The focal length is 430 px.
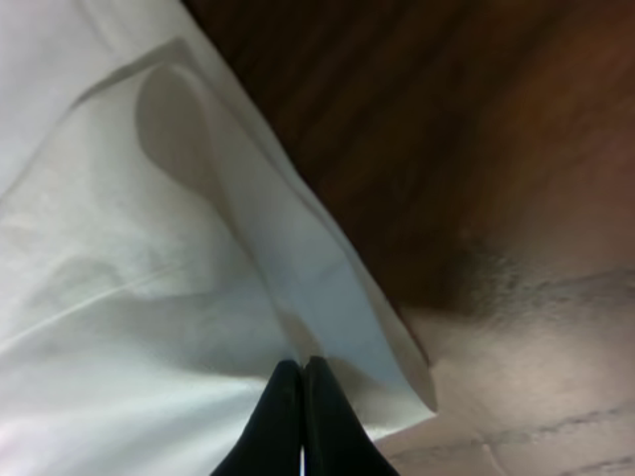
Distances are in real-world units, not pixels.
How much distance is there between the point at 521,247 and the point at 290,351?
6.1cm

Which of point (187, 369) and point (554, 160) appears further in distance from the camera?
point (187, 369)

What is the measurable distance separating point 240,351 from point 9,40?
101 mm

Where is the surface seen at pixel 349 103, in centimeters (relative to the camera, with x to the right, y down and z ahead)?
(0.7, -2.9, 9.4)

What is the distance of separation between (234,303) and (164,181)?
1.43 inches

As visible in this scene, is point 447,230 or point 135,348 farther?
point 135,348

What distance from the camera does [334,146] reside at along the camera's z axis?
97 mm

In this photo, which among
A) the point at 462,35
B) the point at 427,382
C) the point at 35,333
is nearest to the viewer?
the point at 462,35

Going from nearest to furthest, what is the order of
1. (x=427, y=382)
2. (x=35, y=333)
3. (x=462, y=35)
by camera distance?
1. (x=462, y=35)
2. (x=427, y=382)
3. (x=35, y=333)

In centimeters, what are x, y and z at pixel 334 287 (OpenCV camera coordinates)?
(0.4, 1.2, 10.6)

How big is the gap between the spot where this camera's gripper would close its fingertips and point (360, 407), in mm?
26

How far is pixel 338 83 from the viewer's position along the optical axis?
9.4cm

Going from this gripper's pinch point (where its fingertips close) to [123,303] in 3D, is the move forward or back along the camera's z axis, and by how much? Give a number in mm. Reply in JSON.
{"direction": "forward", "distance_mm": 24}

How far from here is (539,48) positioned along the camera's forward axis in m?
0.085

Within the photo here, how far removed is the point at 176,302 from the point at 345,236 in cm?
5.0

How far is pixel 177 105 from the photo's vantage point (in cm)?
10.2

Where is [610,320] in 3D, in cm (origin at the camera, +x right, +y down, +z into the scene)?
(6.3, 1.8, 9.5)

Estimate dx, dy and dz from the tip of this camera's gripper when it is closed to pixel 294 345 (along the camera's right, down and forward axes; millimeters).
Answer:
(-2, -6, 17)

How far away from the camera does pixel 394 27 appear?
8.9 cm

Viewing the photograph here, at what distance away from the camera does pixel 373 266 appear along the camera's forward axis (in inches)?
4.04

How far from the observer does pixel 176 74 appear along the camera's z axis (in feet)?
0.330

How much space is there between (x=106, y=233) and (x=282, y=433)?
0.261ft

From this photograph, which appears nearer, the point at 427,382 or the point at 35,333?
the point at 427,382

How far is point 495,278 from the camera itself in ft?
0.321

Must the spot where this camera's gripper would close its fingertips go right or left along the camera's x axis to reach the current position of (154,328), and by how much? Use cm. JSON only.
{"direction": "left", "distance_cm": 4.1}

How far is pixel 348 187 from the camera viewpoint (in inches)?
3.90

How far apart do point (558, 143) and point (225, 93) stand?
7.3cm
